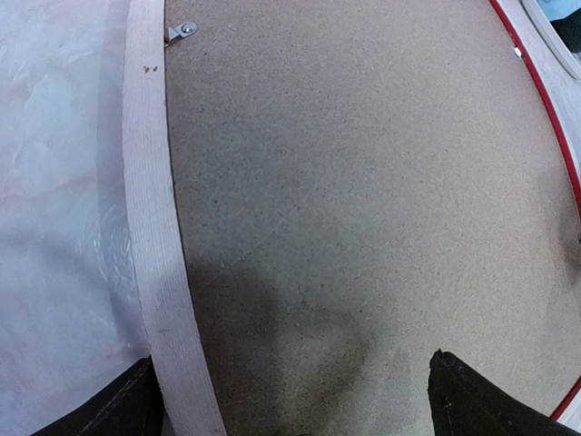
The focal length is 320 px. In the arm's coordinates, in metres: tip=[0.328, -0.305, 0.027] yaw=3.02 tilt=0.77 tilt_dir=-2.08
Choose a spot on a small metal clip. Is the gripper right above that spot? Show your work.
Small metal clip: pixel (174, 34)
Spot straight below the gripper: (280, 368)
Error right in the picture ≈ -0.050 m
Error up in the picture ≈ 0.138 m
Picture right, in the arm's axes = (cos(yaw), sin(yaw)) = (cos(3.02), sin(3.02)) = (-0.993, 0.121)
Picture up, in the arm's axes = (-sin(yaw), cos(yaw)) = (-0.121, -0.993)
Move = error right × picture right + error up × picture up = -0.050 × (-0.993, 0.121) + 0.138 × (-0.121, -0.993) = (0.033, -0.143) m
Goal = tip + move = (0.328, -0.305) + (0.033, -0.143) = (0.361, -0.448) m
Length of the move = √(0.033² + (-0.143)²) = 0.147 m
Lined up (within 0.02 m)? 0.147 ≥ 0.02, so no
